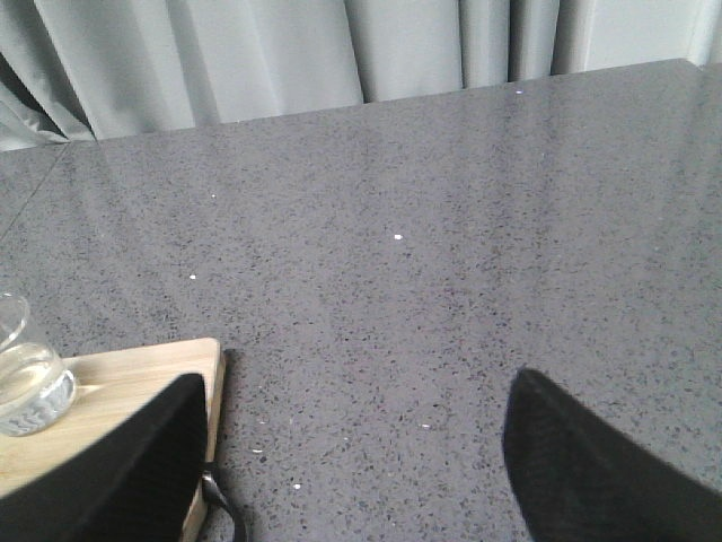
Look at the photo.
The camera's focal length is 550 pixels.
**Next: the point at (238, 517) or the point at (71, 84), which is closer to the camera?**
point at (238, 517)

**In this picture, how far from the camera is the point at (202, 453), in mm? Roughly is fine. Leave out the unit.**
111

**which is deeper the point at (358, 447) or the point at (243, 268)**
point at (243, 268)

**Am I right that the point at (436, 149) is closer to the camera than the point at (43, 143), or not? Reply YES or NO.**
YES.

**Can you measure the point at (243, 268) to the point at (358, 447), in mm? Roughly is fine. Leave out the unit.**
176

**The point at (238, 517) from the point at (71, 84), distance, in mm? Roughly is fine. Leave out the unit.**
498

